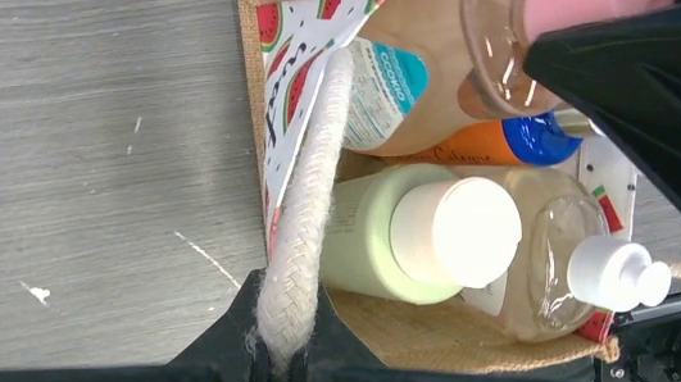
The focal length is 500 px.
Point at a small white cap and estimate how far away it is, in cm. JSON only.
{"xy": [576, 265], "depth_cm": 22.2}
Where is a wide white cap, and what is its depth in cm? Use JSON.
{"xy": [422, 232], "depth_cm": 20.9}
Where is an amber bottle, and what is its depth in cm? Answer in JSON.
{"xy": [441, 60], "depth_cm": 19.3}
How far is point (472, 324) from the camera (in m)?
0.261
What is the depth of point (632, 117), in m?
0.147
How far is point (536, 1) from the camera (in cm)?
16.1
